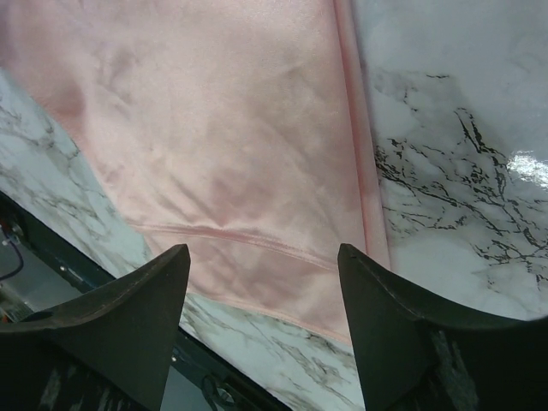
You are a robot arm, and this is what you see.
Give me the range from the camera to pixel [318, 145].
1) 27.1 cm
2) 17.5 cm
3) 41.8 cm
2
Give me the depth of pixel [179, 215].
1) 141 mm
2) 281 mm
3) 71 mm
2
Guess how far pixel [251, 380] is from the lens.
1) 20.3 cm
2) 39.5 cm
2
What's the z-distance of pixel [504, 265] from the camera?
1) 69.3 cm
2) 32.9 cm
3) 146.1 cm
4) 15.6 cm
4
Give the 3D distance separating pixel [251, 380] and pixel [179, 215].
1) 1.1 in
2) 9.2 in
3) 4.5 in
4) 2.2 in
2
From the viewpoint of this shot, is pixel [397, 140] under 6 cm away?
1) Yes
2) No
2
